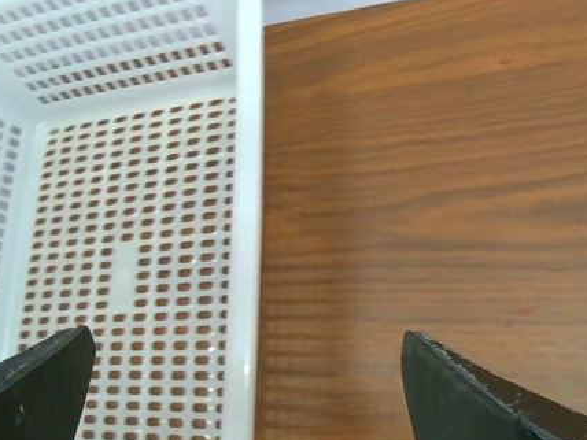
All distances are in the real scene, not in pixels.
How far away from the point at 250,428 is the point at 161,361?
0.486 feet

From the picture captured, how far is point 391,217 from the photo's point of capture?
0.324m

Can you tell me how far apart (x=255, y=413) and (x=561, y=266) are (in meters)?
0.190

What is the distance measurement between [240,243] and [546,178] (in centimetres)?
18.4

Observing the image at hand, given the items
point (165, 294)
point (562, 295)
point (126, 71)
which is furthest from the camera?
point (126, 71)

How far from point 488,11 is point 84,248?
1.032 ft

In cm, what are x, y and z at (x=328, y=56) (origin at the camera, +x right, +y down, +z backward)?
(2.4, -11.1, -37.4)

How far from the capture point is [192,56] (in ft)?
1.214

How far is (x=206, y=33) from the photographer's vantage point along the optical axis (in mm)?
352

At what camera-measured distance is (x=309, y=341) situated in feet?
1.031

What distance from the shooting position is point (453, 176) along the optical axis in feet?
1.056

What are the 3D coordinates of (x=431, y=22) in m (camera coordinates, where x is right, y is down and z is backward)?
(0.090, -0.128, -0.359)

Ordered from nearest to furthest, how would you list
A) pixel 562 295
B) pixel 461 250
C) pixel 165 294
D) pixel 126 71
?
1. pixel 562 295
2. pixel 461 250
3. pixel 165 294
4. pixel 126 71

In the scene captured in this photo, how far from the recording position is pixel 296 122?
0.365m

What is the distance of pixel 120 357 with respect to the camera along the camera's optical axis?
13.70 inches

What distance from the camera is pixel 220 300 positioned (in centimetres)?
33.5

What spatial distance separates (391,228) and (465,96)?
0.094 meters

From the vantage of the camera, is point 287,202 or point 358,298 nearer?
point 358,298

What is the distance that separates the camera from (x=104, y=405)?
33.6 cm

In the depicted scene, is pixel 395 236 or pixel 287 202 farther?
pixel 287 202

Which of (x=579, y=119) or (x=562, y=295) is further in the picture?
(x=579, y=119)

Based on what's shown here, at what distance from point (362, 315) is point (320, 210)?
7.2 cm

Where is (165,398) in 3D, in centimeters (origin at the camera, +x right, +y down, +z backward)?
(-8.0, 11.2, -32.5)
